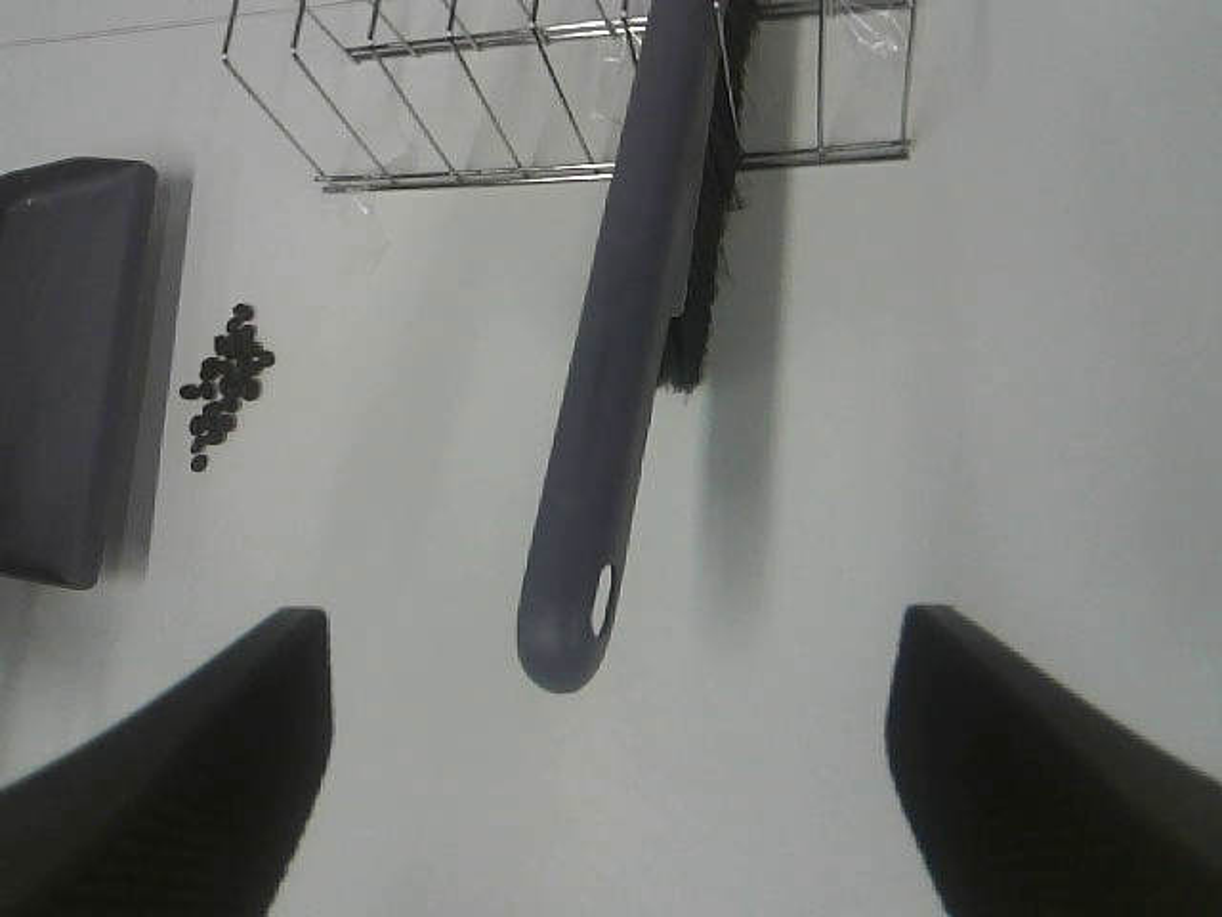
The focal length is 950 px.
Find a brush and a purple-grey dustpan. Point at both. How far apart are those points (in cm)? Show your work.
Brush: at (611, 383), depth ≈ 30.8 cm
Purple-grey dustpan: at (67, 365), depth ≈ 52.0 cm
Difference in the image plane ≈ 29.4 cm
Depth difference = 52.0 - 30.8 = 21.2 cm
Straight-line distance = sqrt(difference in the image plane^2 + depth difference^2) = sqrt(29.4^2 + 21.2^2) = 36.2 cm
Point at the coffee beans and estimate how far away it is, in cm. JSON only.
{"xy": [231, 383], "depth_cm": 49.4}
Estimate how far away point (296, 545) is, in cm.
46.5
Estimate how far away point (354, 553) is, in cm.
45.7
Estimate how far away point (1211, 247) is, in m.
0.391
